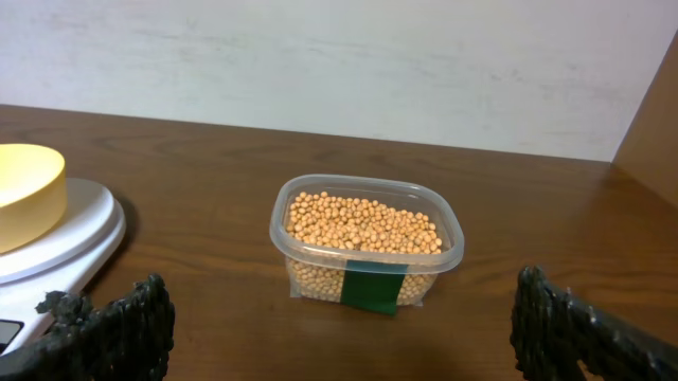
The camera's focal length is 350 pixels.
the container at pixel (x=321, y=266) separation from fingertips (centimetres)	17.0
sideways offset of the green label from fingertips (centimetres; positive means right)	2.8
fingertip proximity the scale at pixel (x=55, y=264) or the yellow scoop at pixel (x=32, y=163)	scale
